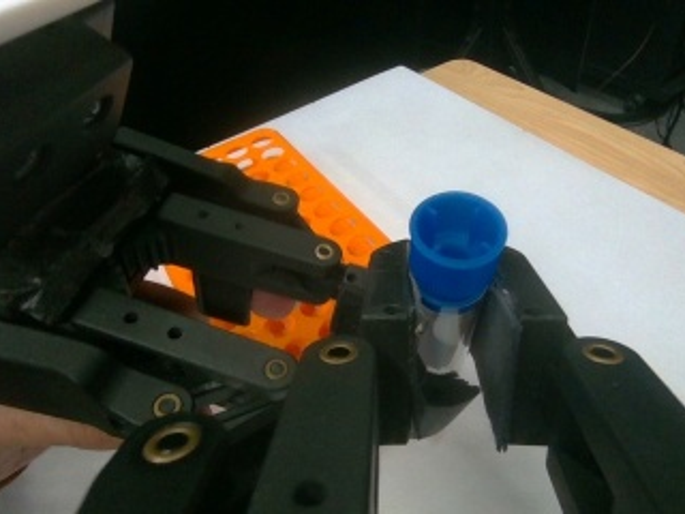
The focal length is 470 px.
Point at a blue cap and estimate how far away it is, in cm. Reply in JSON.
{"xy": [459, 230], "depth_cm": 7.6}
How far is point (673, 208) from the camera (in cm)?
35.8
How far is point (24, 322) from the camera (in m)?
0.100
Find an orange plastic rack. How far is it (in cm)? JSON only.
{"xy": [260, 153], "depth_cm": 37.6}
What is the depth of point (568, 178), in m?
0.393
